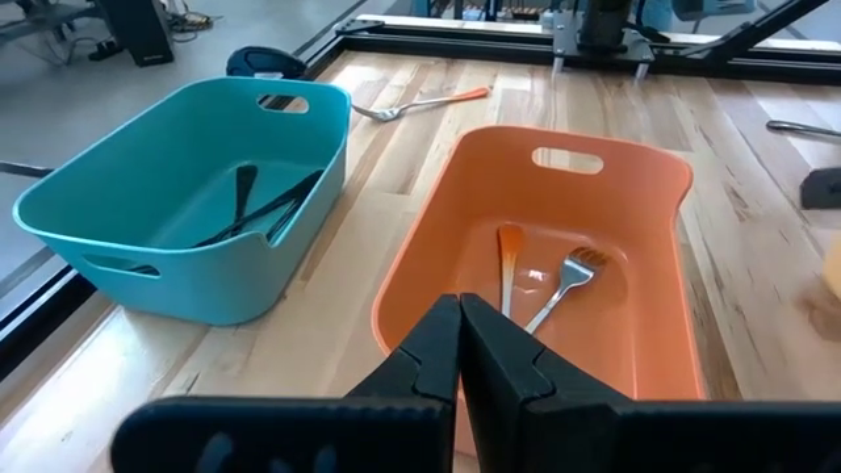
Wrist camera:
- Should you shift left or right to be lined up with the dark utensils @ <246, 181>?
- left
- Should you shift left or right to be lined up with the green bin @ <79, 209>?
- left
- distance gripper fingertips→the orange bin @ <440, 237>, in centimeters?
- roughly 15 centimeters
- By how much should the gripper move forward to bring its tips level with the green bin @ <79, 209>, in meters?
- roughly 0.16 meters
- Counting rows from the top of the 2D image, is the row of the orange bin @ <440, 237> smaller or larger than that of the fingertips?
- smaller
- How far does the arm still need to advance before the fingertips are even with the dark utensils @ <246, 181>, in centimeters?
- roughly 28 centimeters
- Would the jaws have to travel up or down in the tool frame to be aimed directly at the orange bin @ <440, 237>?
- down
